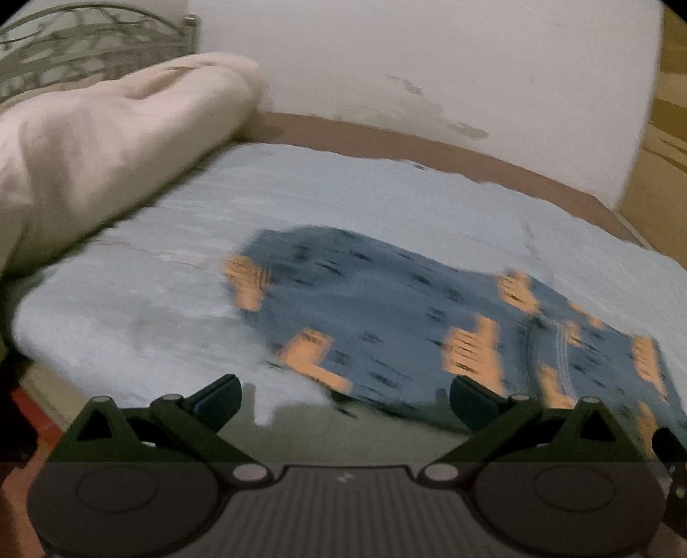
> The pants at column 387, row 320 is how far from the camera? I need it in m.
0.226 m
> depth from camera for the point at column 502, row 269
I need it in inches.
14.3 in
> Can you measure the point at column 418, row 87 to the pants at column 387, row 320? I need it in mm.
1392 mm
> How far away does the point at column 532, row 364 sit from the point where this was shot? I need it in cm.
21.8 cm
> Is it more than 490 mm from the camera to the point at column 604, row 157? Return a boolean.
True
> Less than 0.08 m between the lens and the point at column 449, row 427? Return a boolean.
False
